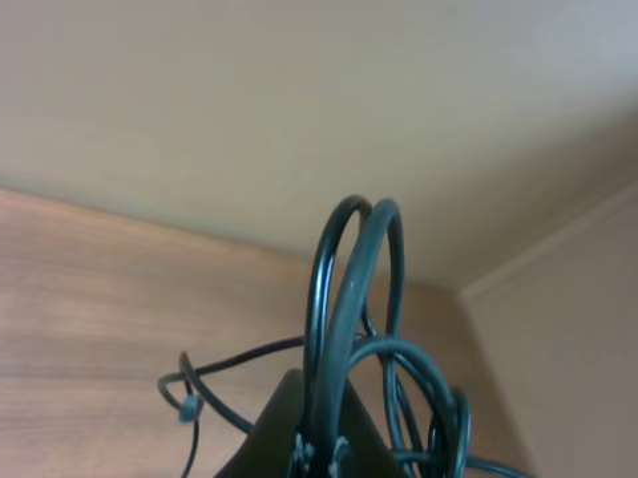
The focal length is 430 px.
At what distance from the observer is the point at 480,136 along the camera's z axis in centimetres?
63.1

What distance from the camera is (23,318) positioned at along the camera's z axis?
1.486 ft

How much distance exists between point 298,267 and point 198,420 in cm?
31.8

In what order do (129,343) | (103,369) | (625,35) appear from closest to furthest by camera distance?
1. (103,369)
2. (129,343)
3. (625,35)

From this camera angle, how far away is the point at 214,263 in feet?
2.119

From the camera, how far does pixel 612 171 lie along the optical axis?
76.6 centimetres

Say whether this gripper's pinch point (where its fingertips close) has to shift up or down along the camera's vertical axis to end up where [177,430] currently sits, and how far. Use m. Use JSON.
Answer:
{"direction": "down", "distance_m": 0.180}

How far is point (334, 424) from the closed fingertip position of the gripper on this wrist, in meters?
0.027

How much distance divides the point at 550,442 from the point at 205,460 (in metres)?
0.671

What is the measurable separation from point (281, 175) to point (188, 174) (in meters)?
0.128

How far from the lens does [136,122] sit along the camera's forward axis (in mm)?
503

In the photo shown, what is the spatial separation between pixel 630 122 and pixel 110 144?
29.91 inches

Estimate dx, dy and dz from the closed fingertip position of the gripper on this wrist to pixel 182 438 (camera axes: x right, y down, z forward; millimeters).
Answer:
(-151, 189, 381)

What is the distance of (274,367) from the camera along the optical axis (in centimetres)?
60.2

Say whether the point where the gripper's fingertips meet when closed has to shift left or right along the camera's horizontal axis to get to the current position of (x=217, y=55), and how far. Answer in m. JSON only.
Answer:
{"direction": "left", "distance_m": 0.107}

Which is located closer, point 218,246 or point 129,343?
point 129,343

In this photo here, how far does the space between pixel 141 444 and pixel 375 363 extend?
1.287ft

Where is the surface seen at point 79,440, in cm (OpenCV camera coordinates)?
(-23.6, 19.8, 41.9)

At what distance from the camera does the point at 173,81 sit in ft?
1.545

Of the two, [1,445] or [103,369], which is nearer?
[1,445]

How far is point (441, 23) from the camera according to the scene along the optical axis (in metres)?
0.477

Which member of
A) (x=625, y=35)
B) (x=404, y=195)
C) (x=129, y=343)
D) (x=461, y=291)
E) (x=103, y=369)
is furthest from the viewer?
(x=461, y=291)

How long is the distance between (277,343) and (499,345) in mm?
567

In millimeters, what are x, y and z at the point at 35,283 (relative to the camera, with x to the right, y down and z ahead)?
(-319, 50, 480)

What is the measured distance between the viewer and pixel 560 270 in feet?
2.846

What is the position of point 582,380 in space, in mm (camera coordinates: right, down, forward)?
(489, 262, 789)

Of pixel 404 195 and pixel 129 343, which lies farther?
pixel 404 195
